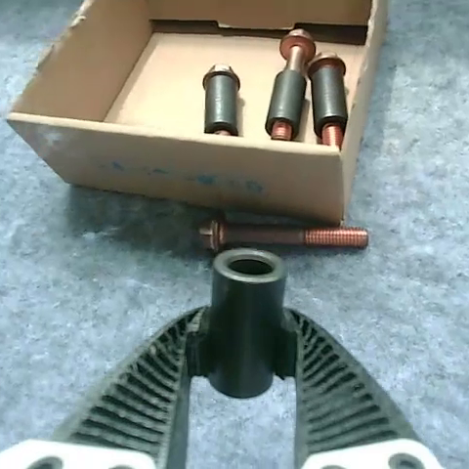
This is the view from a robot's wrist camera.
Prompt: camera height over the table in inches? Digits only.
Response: 7.0

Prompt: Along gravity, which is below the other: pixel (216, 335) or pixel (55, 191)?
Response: pixel (55, 191)

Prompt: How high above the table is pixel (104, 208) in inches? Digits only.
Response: 0.0

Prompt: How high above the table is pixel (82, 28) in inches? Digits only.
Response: 1.8

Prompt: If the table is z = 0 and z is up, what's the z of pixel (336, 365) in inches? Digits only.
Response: 3.1

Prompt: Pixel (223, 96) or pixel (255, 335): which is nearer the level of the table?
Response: pixel (223, 96)

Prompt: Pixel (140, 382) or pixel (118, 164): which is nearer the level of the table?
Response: pixel (118, 164)

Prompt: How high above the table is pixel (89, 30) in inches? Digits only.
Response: 1.6

